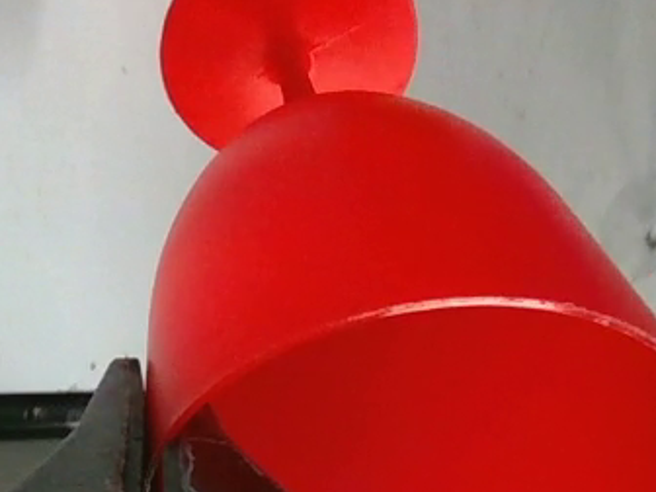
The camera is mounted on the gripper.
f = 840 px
How far is the spot at column 315, row 65 from the spot at column 580, row 284? In centimetres, please. Format: JSON
Answer:
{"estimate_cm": 15.0}
The spot at column 108, row 305 farther than the spot at column 204, row 211 by? In centimetres, please. Format: JSON
Answer:
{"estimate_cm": 22.3}
I need to know which is nearer the camera, the spot at column 580, row 284 or the spot at column 315, row 65. Format: JSON
Answer:
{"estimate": "spot at column 580, row 284"}
Depth ordering question: the spot at column 137, row 383 in front of the spot at column 330, row 418 relative to the camera? Format: JSON
Answer:
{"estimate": true}
From the camera, how far is the spot at column 522, row 204? In centimetres, please. Format: JSON
Answer:
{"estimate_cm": 12.0}
Measure how far the spot at column 137, row 383 and the spot at column 204, row 211 are from each other. In centimetres, please. Format: JSON
Answer:
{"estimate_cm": 2.9}
Can you measure the spot at column 108, row 305 to the spot at column 330, row 418? In centimetres, please. Format: JSON
Answer:
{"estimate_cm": 21.6}
